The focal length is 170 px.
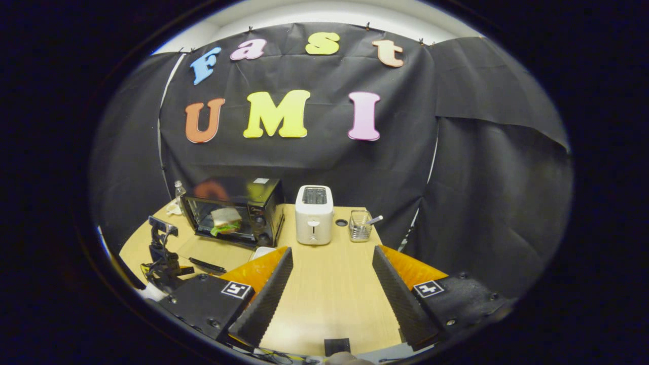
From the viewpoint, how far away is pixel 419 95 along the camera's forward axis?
0.695 m

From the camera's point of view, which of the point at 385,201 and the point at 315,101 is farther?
the point at 385,201

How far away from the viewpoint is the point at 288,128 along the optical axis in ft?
2.606

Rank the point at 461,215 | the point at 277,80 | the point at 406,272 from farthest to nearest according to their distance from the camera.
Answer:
the point at 277,80 → the point at 461,215 → the point at 406,272

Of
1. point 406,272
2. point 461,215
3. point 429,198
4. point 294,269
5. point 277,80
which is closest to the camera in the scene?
point 406,272

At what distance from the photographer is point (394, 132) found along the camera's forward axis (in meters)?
0.795

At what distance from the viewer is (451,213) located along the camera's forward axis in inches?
26.28

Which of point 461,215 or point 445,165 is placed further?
point 445,165

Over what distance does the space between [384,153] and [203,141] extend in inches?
42.99

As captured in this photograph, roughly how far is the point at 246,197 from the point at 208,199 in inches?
5.38

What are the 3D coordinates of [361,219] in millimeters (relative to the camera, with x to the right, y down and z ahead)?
(140, 147, 610)

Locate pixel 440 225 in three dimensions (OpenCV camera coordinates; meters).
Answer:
(0.660, 0.258, 0.741)

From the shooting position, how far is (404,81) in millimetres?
666

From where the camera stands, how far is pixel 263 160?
2.754ft

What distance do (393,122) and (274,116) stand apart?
65.0 centimetres

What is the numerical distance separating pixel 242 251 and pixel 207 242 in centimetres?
17.1

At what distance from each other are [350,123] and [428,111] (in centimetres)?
50.0

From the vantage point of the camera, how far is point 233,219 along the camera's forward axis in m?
0.495

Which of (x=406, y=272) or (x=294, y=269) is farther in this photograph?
(x=294, y=269)

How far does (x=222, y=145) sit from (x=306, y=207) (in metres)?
0.709

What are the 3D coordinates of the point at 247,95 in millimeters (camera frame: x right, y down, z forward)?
(-445, -586, 701)

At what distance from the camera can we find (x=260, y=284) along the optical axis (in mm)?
78

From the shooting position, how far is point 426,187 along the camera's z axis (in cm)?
90.5
